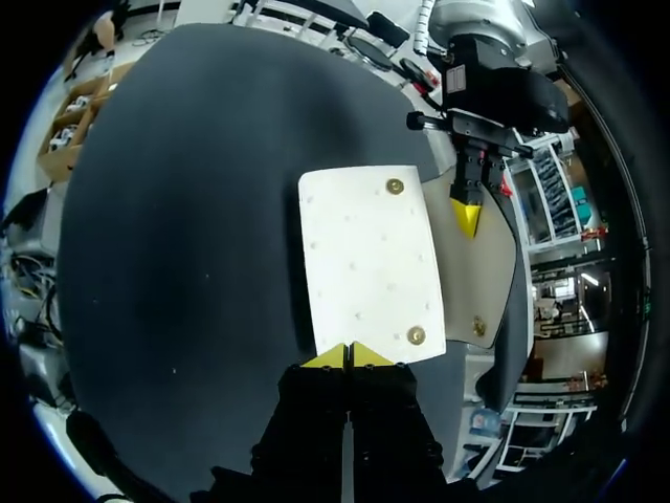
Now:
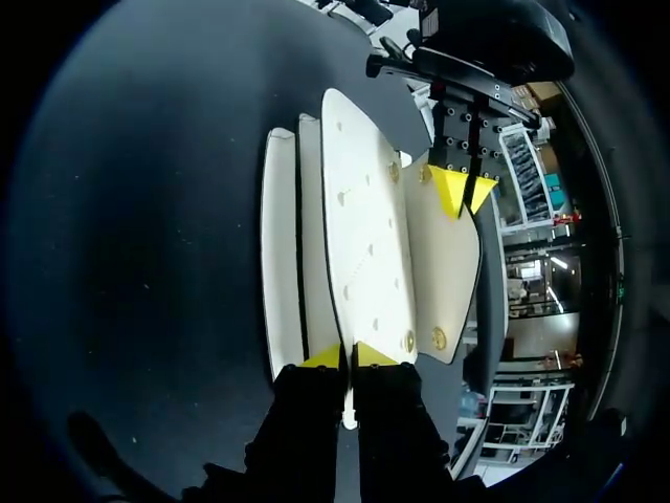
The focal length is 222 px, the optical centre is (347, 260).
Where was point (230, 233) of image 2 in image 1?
[259, 248]
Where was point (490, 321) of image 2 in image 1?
[507, 338]
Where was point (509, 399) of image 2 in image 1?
[531, 421]
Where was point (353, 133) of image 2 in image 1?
[334, 184]
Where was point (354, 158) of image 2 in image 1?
[333, 202]
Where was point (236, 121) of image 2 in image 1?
[261, 172]
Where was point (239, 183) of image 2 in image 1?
[265, 217]
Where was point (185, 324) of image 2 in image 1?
[226, 299]
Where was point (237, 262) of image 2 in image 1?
[262, 266]
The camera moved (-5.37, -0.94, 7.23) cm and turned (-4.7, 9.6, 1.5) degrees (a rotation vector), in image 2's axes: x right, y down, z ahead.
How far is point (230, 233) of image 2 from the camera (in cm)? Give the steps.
In image 1: (259, 248)
Lens distortion: too large to triangulate
Depth ≈ 12.7 cm
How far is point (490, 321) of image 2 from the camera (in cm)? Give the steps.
In image 1: (507, 338)
Lens distortion: too large to triangulate
Depth ≈ 80.7 cm
